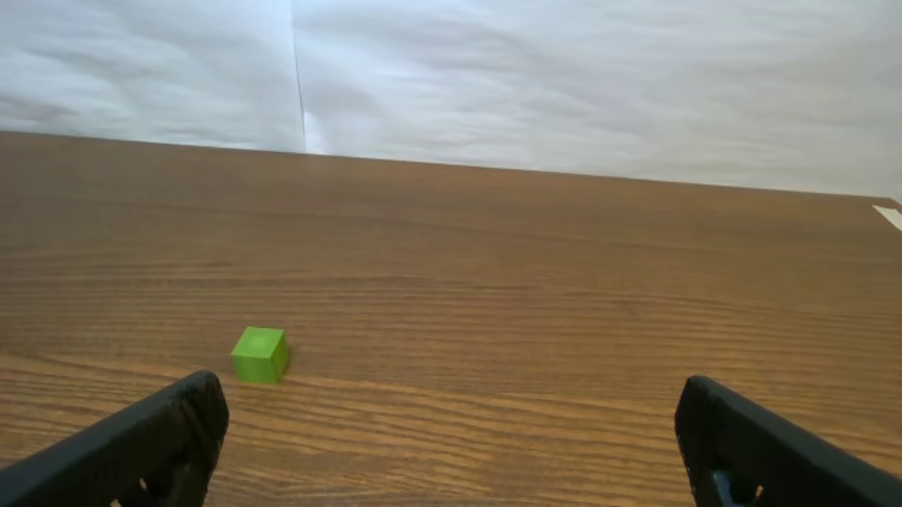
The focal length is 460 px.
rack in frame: NO
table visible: YES
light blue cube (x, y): can't see any light blue cube
